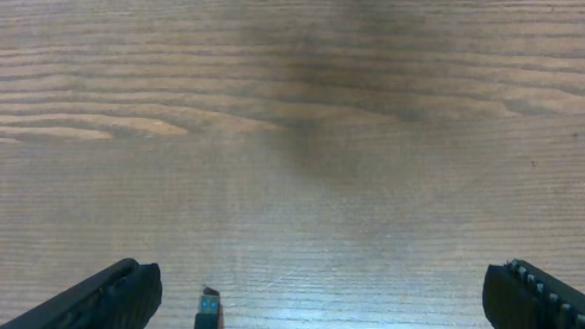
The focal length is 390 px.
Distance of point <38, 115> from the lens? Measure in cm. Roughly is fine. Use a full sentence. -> The camera sees point <38, 115> at a depth of 33 cm.
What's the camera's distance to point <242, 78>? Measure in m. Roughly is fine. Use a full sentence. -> From the lens, point <242, 78> is about 0.31 m away.
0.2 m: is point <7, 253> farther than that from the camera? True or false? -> true
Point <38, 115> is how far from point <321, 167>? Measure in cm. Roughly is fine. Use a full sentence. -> The distance separating point <321, 167> and point <38, 115> is roughly 23 cm.
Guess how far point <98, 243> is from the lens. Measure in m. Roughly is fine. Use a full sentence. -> Relative to the camera, point <98, 243> sits at a depth of 0.30 m.
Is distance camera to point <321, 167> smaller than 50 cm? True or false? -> true
